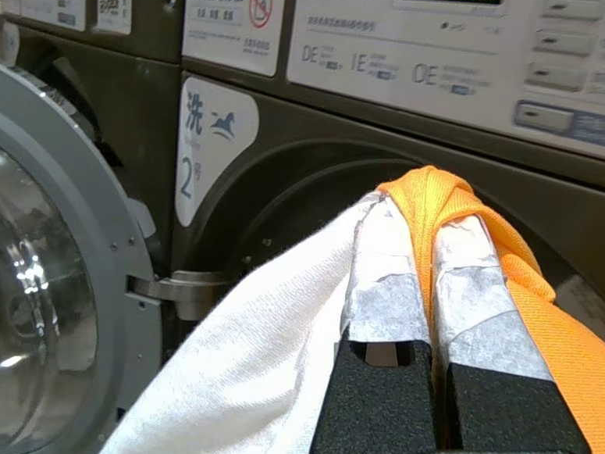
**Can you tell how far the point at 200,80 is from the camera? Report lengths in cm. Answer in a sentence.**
The point at 200,80 has a depth from the camera of 47.0 cm.

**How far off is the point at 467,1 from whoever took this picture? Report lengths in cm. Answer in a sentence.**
The z-distance from the camera to the point at 467,1 is 25.4 cm.

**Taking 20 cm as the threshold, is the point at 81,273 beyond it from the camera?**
Yes

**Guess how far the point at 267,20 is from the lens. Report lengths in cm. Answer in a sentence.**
From where the picture was taken, the point at 267,20 is about 38.6 cm away.

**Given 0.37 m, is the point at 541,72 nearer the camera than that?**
Yes

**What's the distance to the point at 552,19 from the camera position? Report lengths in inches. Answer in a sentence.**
The camera sees the point at 552,19 at a depth of 8.7 in.

